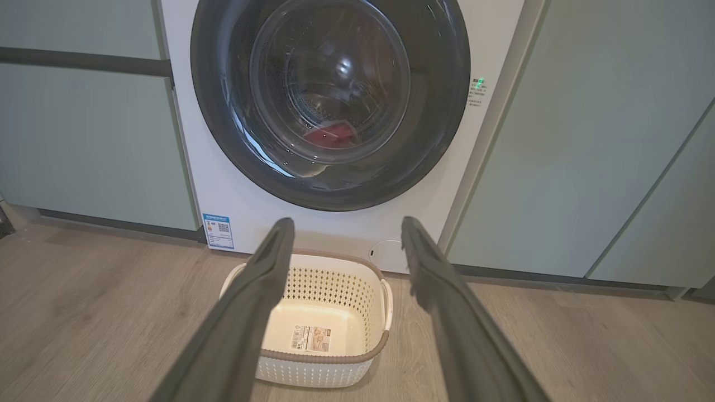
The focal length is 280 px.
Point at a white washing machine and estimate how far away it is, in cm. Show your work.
Pixel: (333, 88)
Edge pixels: (184, 136), (476, 136)
Size in the image = 476 - 184 = 292 px
Real size ≈ 61.4 cm
Distance = focal length · real size / size in the image = 280 · 61.4 / 292 = 58.9 cm
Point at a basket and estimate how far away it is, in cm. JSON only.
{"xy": [331, 314], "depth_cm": 65.9}
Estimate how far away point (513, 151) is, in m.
0.570
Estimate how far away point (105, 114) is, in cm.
57.9
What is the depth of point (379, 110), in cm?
54.5
